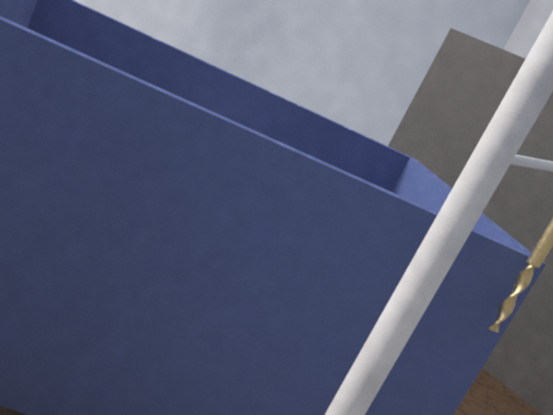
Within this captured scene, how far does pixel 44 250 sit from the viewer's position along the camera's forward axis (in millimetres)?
435

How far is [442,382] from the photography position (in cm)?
50.1

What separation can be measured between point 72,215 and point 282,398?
179 millimetres

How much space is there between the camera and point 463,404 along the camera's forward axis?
0.84m

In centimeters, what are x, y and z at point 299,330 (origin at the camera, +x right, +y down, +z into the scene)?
(1.4, 7.7, 47.5)

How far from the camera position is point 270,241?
45.3 centimetres

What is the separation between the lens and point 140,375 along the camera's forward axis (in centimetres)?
46.9

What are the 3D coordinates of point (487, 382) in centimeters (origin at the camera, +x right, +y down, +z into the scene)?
(26.1, 21.6, 95.1)

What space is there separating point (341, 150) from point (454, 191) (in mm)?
335

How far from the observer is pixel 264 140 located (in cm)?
43.3

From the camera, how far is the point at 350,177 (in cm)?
44.8

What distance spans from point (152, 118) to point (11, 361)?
0.17 m

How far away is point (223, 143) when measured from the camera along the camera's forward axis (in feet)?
1.41

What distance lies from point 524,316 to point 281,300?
0.60m

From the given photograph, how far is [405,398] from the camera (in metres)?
0.50

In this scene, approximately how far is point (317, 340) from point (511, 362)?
22.59 inches

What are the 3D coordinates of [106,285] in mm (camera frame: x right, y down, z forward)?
(-101, 46, 447)

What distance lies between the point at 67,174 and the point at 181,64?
26.1cm
